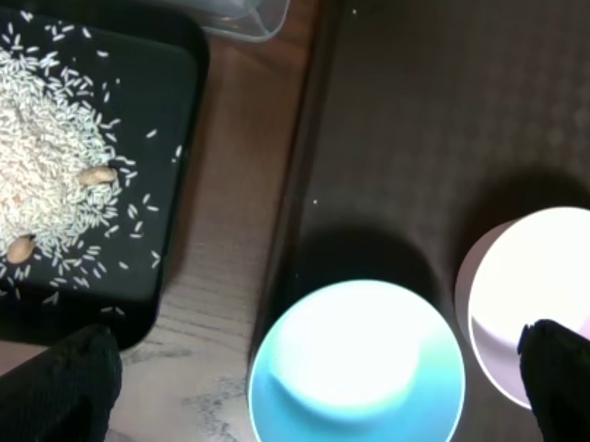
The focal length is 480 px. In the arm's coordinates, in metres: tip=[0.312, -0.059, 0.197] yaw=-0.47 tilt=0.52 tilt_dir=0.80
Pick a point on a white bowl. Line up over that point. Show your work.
White bowl: at (555, 267)
Where the gripper would land: (260, 246)
Offset right in the picture ≈ 0.194 m
Offset up in the picture ≈ -0.015 m
Picture right, in the arm's axes = (cos(yaw), sin(yaw)) = (cos(-0.47), sin(-0.47)) = (0.892, -0.453)
Picture up, in the arm's axes = (-sin(yaw), cos(yaw)) = (0.453, 0.892)
Move = offset right × picture right + offset up × picture up = 0.194 × (0.892, -0.453) + (-0.015) × (0.453, 0.892) = (0.166, -0.101) m
New position = tip + move = (0.312, -0.059) + (0.166, -0.101) = (0.478, -0.160) m
Distance to move = √(0.166² + (-0.101)²) = 0.194 m
Lined up already (within 0.02 m)? 0.194 ≥ 0.02, so no
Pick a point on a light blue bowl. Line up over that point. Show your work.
Light blue bowl: at (374, 330)
Where the gripper would land: (260, 246)
Offset right in the picture ≈ 0.070 m
Offset up in the picture ≈ -0.051 m
Picture right, in the arm's axes = (cos(yaw), sin(yaw)) = (cos(-0.47), sin(-0.47)) = (0.892, -0.453)
Picture up, in the arm's axes = (-sin(yaw), cos(yaw)) = (0.453, 0.892)
Move = offset right × picture right + offset up × picture up = 0.070 × (0.892, -0.453) + (-0.051) × (0.453, 0.892) = (0.039, -0.077) m
New position = tip + move = (0.312, -0.059) + (0.039, -0.077) = (0.351, -0.136) m
Distance to move = √(0.039² + (-0.077)²) = 0.086 m
Lined up already (within 0.02 m)? 0.086 ≥ 0.02, so no
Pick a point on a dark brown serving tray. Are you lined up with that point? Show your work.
Dark brown serving tray: at (464, 128)
Where the gripper would land: (260, 246)
Offset right in the picture ≈ 0.135 m
Offset up in the picture ≈ 0.077 m
Picture right, in the arm's axes = (cos(yaw), sin(yaw)) = (cos(-0.47), sin(-0.47)) = (0.892, -0.453)
Picture up, in the arm's axes = (-sin(yaw), cos(yaw)) = (0.453, 0.892)
Move = offset right × picture right + offset up × picture up = 0.135 × (0.892, -0.453) + 0.077 × (0.453, 0.892) = (0.155, 0.008) m
New position = tip + move = (0.312, -0.059) + (0.155, 0.008) = (0.467, -0.051) m
Distance to move = √(0.155² + 0.008²) = 0.155 m
Lined up (within 0.02 m)? 0.155 ≥ 0.02, so no
